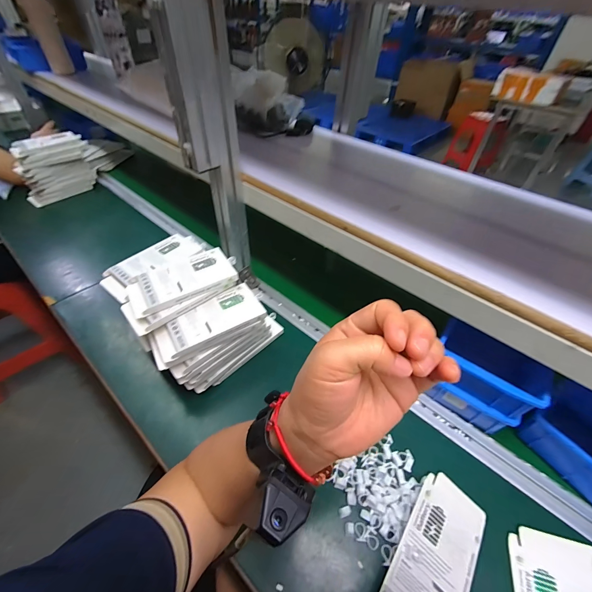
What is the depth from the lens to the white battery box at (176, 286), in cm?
44.9
